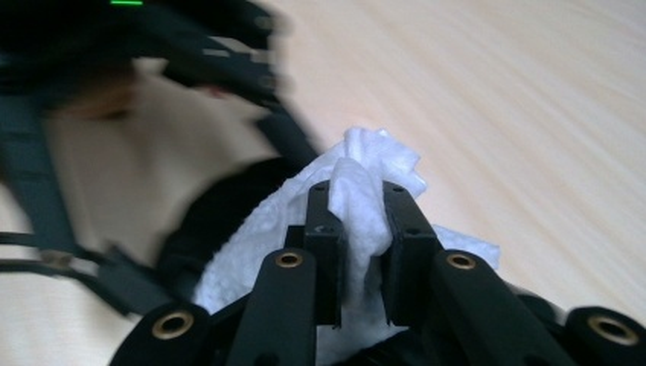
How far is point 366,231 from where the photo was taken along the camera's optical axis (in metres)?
0.075

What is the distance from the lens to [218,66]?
0.369 feet

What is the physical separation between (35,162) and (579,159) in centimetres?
24.5

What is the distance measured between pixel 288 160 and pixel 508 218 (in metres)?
0.112

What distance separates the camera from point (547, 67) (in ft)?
0.758

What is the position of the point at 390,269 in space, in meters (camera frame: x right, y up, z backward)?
(0.015, -0.020, -0.075)

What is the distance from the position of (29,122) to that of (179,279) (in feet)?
0.192

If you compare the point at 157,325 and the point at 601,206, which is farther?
the point at 601,206

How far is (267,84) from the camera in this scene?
123 millimetres

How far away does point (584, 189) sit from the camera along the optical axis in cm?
17.5

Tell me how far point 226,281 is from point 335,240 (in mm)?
36

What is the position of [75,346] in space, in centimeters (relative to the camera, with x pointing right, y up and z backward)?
(-8.8, -5.9, -11.7)

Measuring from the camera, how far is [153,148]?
0.543 ft

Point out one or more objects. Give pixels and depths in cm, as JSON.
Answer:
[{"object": "crumpled white wipe", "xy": [366, 189], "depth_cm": 8.2}]

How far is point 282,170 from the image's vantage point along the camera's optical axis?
0.134 m

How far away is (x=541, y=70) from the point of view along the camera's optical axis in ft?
0.751

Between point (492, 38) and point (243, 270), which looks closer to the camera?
point (243, 270)

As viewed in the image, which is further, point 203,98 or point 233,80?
point 203,98
